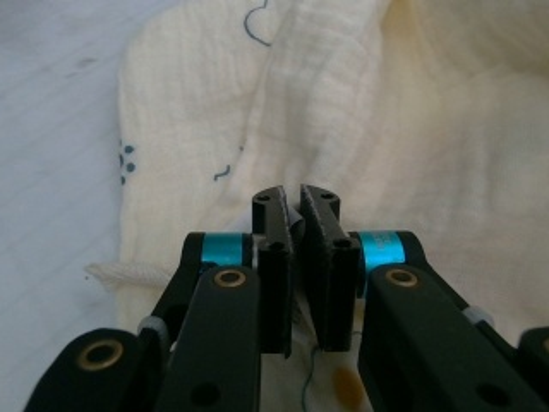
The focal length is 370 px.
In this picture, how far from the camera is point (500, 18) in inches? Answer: 5.3 inches
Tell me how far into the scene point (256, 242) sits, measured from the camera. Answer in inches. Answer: 3.3 inches
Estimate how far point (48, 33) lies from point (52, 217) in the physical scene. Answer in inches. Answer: 4.4 inches
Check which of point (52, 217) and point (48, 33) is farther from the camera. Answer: point (48, 33)
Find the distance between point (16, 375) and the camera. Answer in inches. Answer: 4.1 inches
